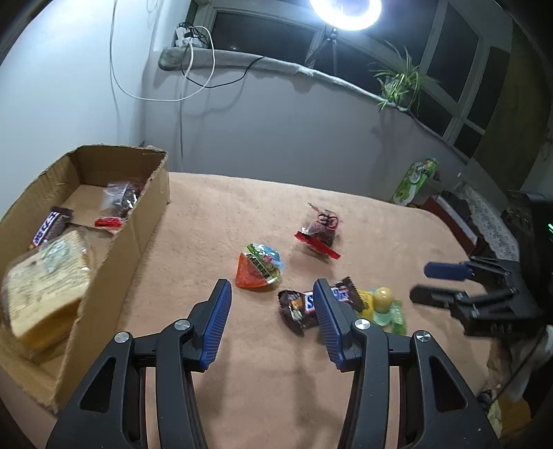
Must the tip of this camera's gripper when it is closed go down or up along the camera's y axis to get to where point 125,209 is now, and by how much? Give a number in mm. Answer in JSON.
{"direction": "up", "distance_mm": 55}

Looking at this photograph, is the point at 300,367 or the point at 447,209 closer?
the point at 300,367

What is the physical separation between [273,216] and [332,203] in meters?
0.112

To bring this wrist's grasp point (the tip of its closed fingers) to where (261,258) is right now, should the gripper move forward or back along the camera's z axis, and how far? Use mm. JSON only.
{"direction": "forward", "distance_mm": 64}

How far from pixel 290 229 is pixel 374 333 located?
0.646 feet

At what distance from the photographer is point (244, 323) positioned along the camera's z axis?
0.538ft

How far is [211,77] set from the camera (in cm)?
49.9

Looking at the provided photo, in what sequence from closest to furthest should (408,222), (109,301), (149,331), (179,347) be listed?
(179,347) < (109,301) < (149,331) < (408,222)

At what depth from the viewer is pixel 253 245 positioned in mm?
202

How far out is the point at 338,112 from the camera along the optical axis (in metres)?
0.626

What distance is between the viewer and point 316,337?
168 mm

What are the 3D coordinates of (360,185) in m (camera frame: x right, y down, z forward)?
(0.386, -0.193, 0.870)

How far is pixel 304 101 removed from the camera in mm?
594

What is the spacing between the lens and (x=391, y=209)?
0.376m

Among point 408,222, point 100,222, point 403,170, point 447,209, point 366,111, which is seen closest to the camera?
point 100,222

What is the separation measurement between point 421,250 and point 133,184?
0.442 meters

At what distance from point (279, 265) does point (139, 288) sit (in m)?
0.132

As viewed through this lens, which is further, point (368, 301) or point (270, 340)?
point (368, 301)

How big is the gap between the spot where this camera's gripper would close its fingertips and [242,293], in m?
0.064

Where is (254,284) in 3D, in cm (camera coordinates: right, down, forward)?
(-1.6, 4.9, 18.5)

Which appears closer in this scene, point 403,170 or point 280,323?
point 280,323

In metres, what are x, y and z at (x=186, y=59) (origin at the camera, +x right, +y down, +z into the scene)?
(-0.250, -0.495, 0.430)

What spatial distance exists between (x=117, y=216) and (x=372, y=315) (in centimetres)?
27.9

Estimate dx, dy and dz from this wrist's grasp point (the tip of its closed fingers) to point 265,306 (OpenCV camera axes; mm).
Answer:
(-6, 34, 50)

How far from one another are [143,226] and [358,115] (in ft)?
2.465

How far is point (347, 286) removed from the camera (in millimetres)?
202

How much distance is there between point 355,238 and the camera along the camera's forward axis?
28.1 centimetres
